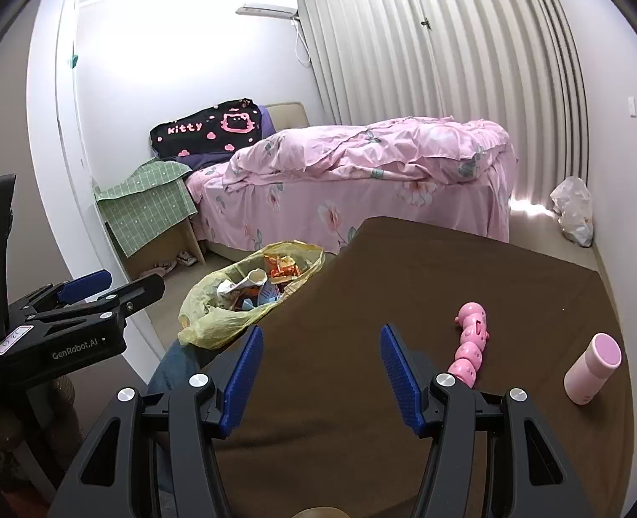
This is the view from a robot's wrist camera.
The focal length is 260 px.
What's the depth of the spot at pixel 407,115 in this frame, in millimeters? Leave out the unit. 2117
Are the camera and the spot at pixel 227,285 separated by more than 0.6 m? No
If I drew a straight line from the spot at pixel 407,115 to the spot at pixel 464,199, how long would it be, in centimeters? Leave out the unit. 208.6
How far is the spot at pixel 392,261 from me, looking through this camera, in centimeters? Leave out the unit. 42.6
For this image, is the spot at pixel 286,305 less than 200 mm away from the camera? No
